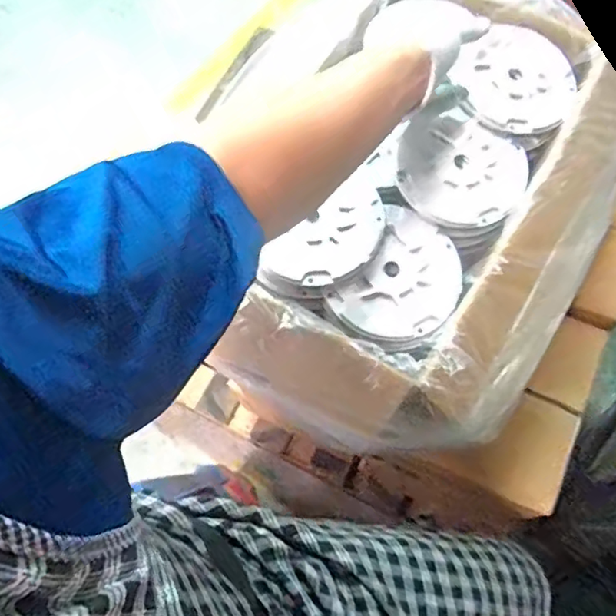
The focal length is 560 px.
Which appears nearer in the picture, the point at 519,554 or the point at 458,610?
the point at 458,610

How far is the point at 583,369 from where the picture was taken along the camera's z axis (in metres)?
0.685

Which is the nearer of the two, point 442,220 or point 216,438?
point 442,220

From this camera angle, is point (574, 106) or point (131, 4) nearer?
point (574, 106)

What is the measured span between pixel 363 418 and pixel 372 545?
0.112 meters

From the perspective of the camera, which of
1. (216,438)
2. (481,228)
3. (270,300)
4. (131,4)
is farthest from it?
(131,4)

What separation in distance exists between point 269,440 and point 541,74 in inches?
32.37

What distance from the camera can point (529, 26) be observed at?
24.06 inches

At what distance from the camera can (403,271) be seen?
0.547 meters

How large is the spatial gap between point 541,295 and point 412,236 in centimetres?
14.5

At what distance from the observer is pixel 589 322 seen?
702 millimetres

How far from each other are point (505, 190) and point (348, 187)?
162mm

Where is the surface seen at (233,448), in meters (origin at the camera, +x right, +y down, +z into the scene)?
(-0.166, 0.311, 1.238)

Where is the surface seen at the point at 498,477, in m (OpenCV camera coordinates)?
(0.233, 0.207, 0.682)

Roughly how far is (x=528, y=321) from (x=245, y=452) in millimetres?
824

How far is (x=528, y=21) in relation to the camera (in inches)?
23.77

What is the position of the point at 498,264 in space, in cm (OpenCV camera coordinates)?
(17.7, -4.0, 51.8)

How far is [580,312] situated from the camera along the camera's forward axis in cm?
70.5

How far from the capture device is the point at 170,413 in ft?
4.020

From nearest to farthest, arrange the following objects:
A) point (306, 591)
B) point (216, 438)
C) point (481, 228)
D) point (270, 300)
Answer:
point (306, 591) < point (270, 300) < point (481, 228) < point (216, 438)

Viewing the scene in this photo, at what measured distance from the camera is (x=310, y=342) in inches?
19.63

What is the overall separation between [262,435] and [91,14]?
1.530 metres

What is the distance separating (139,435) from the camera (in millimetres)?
1240
